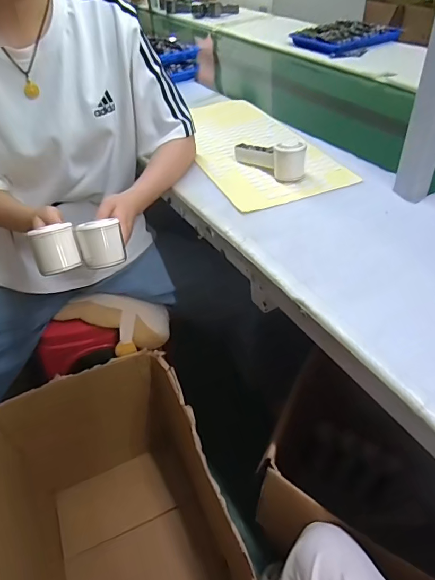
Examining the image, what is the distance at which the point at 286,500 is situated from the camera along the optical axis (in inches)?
27.95

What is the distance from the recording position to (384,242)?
609 millimetres

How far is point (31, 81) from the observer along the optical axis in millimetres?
690

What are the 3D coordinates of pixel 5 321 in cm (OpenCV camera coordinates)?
(-46.6, 6.8, 91.3)

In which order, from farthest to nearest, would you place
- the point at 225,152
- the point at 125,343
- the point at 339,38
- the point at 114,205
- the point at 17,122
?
1. the point at 339,38
2. the point at 125,343
3. the point at 225,152
4. the point at 17,122
5. the point at 114,205

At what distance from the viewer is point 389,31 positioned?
143.8cm

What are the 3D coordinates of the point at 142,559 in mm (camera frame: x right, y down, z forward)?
(-187, 671, 1036)

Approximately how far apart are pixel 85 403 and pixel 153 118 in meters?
0.699

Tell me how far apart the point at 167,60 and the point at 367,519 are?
140.3 cm

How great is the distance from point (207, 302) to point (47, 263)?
62.5 centimetres

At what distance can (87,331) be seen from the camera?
0.983m

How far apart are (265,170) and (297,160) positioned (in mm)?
66

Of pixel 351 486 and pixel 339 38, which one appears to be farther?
pixel 339 38

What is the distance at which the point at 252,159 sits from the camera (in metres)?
0.804

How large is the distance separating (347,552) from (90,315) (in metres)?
0.680

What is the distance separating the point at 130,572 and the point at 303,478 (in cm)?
49.2

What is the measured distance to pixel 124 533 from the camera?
1.066m

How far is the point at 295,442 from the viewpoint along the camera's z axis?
3.740ft

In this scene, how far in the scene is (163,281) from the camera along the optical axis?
0.956 metres

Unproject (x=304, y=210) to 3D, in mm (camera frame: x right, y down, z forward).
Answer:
(146, -133, 695)

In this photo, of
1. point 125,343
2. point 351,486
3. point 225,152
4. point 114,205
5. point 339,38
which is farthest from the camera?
point 339,38

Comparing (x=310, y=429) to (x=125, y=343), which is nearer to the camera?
(x=125, y=343)
